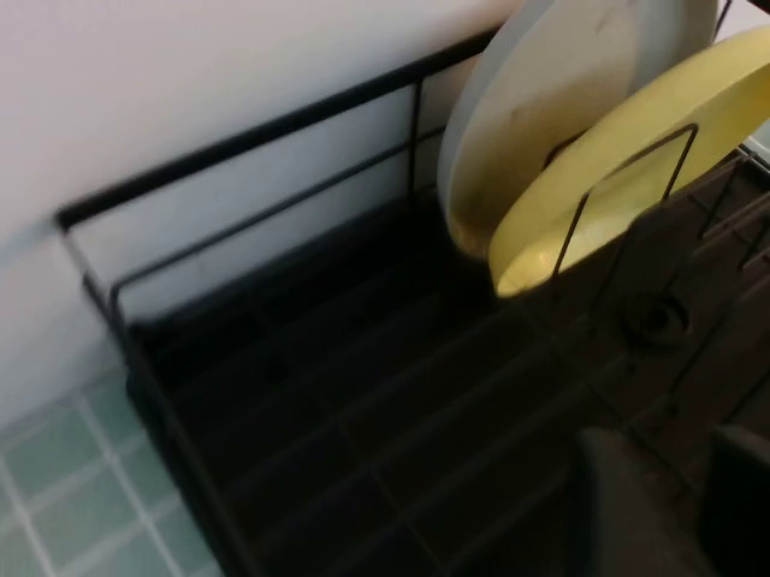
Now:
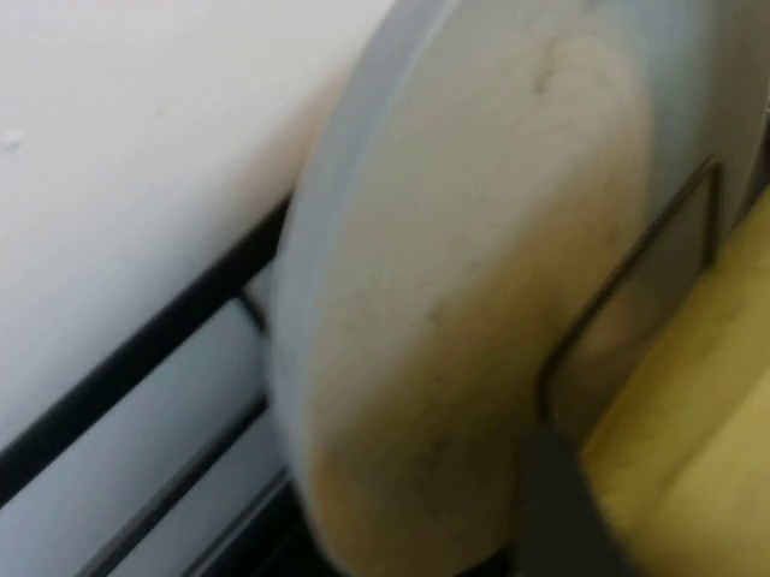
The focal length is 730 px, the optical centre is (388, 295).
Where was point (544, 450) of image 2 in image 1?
on the gripper
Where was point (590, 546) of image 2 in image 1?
on the gripper
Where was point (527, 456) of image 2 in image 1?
on the gripper
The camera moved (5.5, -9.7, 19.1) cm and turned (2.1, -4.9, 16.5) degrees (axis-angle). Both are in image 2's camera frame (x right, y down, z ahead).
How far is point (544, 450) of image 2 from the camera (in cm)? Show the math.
In image 1: it moves with the camera, so can't triangulate
Depth by eye ≈ 10.3 cm
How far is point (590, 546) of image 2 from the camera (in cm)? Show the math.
In image 1: it moves with the camera, so can't triangulate
Depth by eye ≈ 7.9 cm
